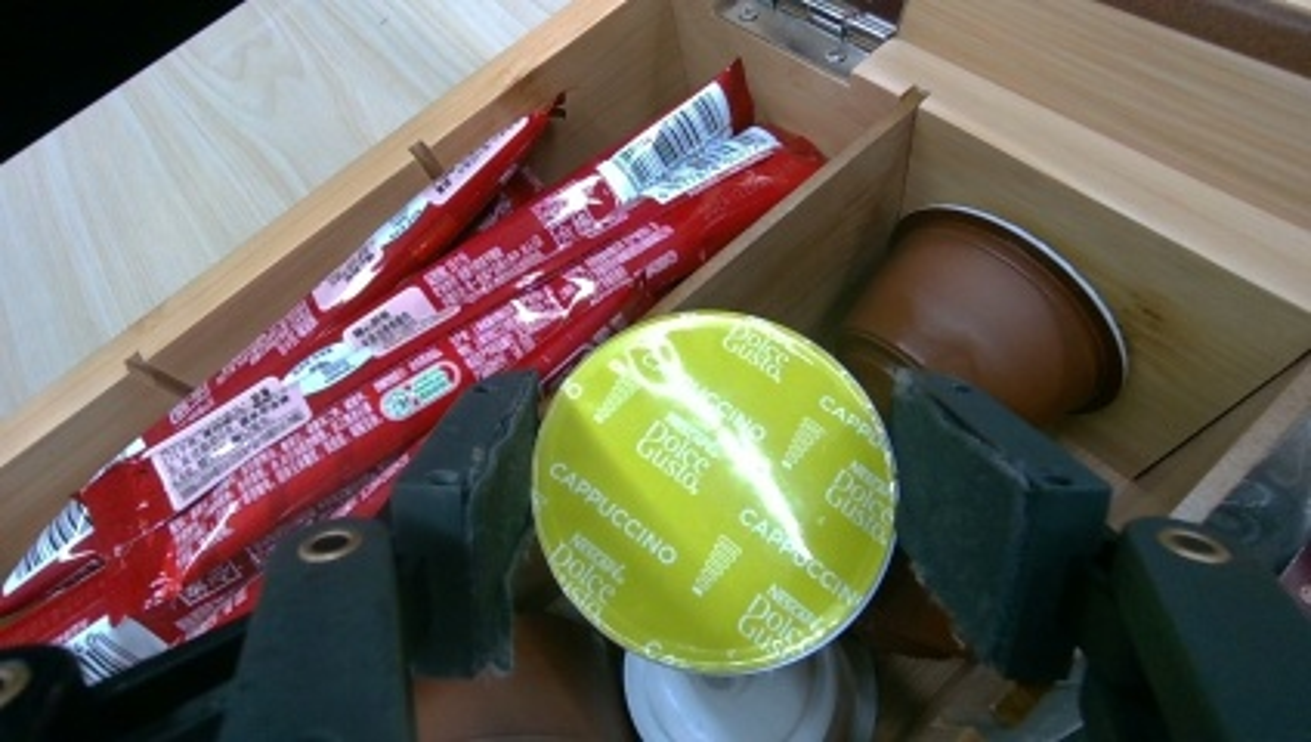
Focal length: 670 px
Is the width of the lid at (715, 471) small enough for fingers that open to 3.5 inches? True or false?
True
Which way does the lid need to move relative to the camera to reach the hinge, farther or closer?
Farther
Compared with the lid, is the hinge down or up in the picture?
Up
